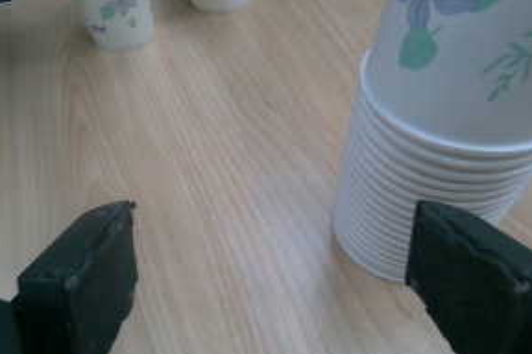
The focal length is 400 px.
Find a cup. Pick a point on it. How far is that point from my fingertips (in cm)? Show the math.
Where the fingertips would meet: at (271, 227), depth ≈ 11.2 cm
Cup: at (113, 2), depth ≈ 30.5 cm
Forward = object depth − fingertip depth = 30.5 − 11.2 = 19.3 cm
Right of the fingertips ≈ -10.5 cm
Down from the fingertips ≈ -16.1 cm
Total distance = √(forward² + right² + down²) = √(19.3² + (-10.5)² + (-16.1)²) = 27.2 cm
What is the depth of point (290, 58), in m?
0.311
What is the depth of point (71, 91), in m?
0.310
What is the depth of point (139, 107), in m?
0.291
